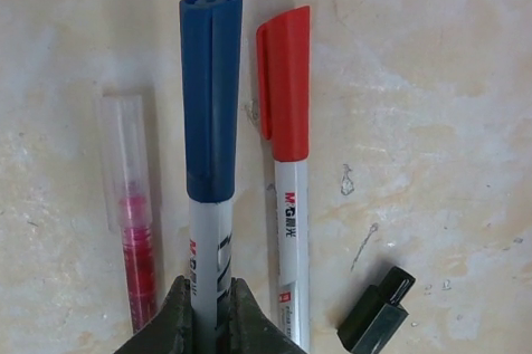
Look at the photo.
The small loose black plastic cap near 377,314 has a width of 1.6 centimetres.
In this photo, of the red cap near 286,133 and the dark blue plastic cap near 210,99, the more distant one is the red cap.
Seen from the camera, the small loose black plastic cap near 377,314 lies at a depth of 15.0 centimetres.
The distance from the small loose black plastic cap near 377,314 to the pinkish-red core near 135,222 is 8.8 centimetres.
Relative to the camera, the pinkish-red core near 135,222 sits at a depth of 14.5 centimetres.
